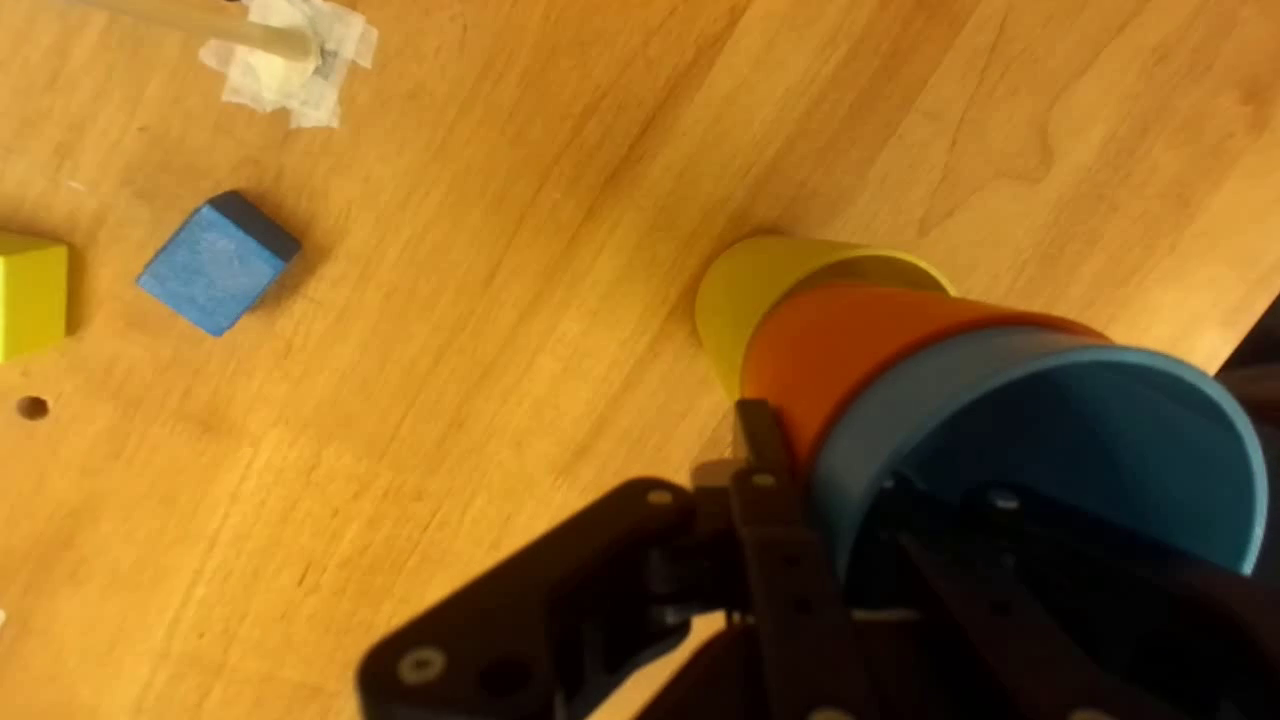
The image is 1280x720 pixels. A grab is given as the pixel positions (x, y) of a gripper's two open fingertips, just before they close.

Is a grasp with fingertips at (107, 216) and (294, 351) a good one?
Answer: Yes

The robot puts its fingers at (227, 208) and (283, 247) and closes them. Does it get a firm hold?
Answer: No

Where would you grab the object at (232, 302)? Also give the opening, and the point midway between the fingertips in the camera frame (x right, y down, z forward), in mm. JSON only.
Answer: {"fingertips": [[151, 212], [298, 309]], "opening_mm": 52, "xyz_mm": [-139, -34, 246]}

